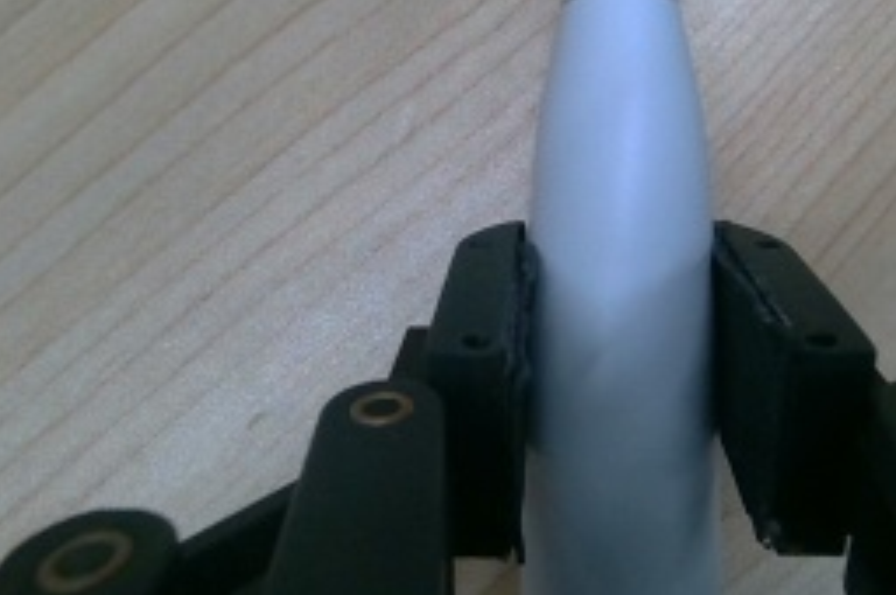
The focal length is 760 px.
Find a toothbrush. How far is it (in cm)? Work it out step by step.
Pixel: (617, 502)
Edges: (537, 245), (708, 245)
Apparent size = 708 - 537 = 171 px
Real size: about 2.0 cm
Distance from the camera = focal length * real size / apparent size = 760 * 2.0 / 171 = 8.9 cm
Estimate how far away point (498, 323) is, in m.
0.08
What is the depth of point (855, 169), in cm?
11.3
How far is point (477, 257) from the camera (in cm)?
8.9
